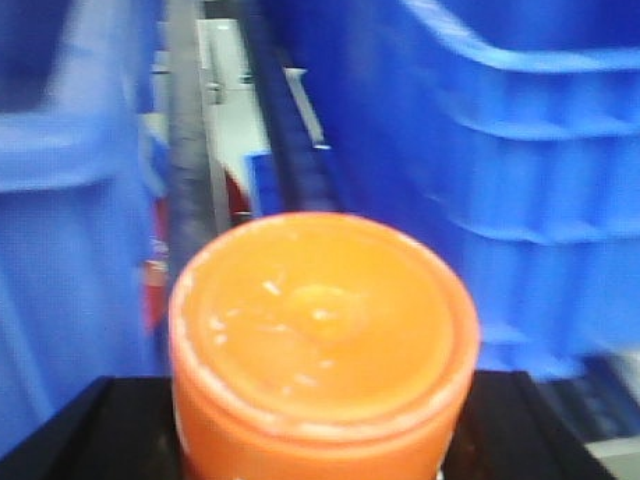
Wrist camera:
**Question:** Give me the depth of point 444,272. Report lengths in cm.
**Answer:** ~9.8 centimeters

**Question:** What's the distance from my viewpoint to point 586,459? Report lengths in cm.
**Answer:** ~8.9 centimeters

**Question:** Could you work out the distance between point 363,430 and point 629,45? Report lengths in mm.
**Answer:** ~637 millimeters

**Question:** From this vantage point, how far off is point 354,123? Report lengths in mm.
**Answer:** ~438 millimeters

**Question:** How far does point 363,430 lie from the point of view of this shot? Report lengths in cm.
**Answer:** ~8.0 centimeters

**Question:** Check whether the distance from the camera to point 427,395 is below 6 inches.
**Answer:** yes

